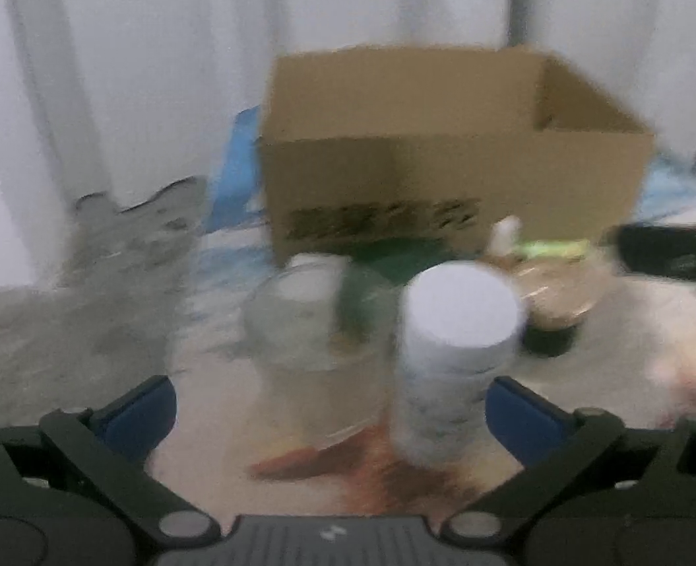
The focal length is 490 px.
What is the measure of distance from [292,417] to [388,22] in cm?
104.4

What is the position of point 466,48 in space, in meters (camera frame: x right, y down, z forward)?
(0.120, -0.231, 0.438)

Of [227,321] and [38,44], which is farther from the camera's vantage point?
[38,44]

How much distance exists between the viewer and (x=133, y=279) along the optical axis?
1.028m

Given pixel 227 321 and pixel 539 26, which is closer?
pixel 227 321

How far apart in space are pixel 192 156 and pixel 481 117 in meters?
0.908

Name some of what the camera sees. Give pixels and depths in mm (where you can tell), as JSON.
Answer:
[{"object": "white-lidded bottle", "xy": [458, 343], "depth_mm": 167}, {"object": "clear glass jar", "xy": [301, 316]}]

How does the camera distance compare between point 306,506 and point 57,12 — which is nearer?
point 306,506

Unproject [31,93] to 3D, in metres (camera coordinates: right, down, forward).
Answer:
(-0.802, -0.478, 0.987)

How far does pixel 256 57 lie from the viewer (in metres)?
1.045

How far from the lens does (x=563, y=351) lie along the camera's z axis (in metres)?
0.280

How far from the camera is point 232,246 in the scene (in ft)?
1.160

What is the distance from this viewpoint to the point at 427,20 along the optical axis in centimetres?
100.8

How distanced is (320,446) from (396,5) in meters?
1.060

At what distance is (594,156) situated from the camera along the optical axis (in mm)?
288

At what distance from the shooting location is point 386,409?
252 mm

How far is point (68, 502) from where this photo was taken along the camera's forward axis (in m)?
0.060
